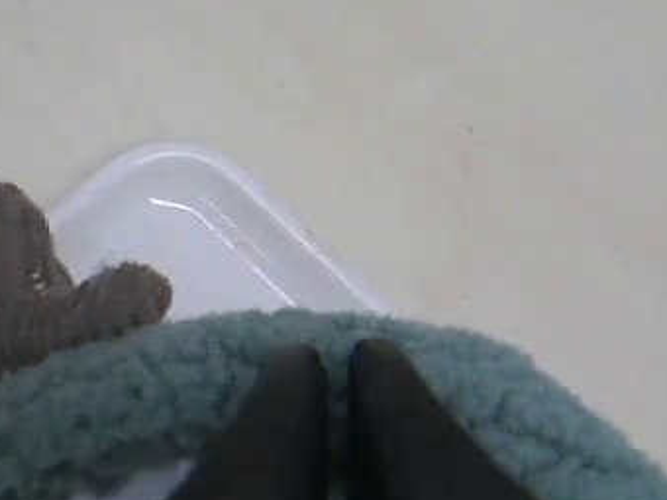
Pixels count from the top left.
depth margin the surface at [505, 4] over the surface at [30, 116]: 47 mm
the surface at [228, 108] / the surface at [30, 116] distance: 64 mm
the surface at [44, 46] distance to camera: 315 mm
